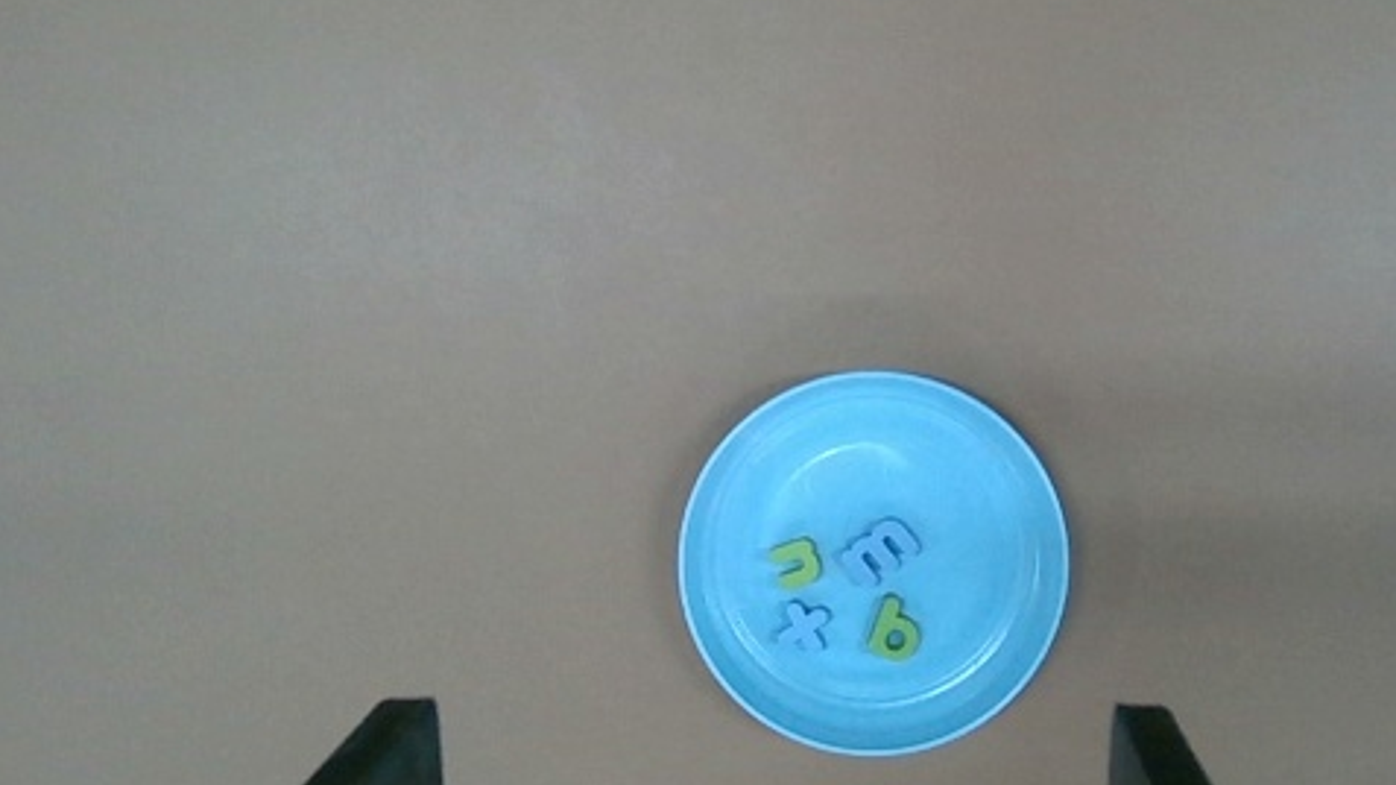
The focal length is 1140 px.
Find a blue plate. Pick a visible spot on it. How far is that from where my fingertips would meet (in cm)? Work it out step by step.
Where the fingertips would meet: pixel (775, 769), depth ≈ 16.4 cm
Blue plate: pixel (873, 531), depth ≈ 60.0 cm
Ahead = object depth - fingertip depth = 60.0 - 16.4 = 43.6 cm
Right of the fingertips ≈ 2.5 cm
Down from the fingertips ≈ 3.8 cm
Straight-line distance = √(ahead² + right² + down²) = √(43.6² + 2.5² + 3.8²) = 43.8 cm
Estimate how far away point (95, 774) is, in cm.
60.8
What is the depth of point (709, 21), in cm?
59.4
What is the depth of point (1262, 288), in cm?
60.1
